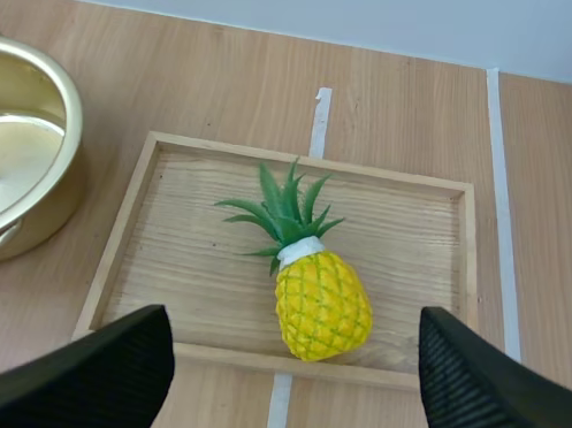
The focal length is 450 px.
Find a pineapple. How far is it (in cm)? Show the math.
Pixel: (323, 308)
Endpoints: (260, 164), (351, 350)
Size in the image = sqrt((351 - 260)^2 + (350 - 164)^2) = 207 px
Physical size ≈ 13.3 cm
Depth = focal length * physical size / size in the image = 450 * 13.3 / 207 = 28.9 cm
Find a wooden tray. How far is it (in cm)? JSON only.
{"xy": [405, 235], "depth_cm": 35.5}
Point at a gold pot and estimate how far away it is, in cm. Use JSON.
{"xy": [29, 168], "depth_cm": 34.0}
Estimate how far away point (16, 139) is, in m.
0.350
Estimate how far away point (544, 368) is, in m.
0.331
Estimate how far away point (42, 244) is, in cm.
32.3
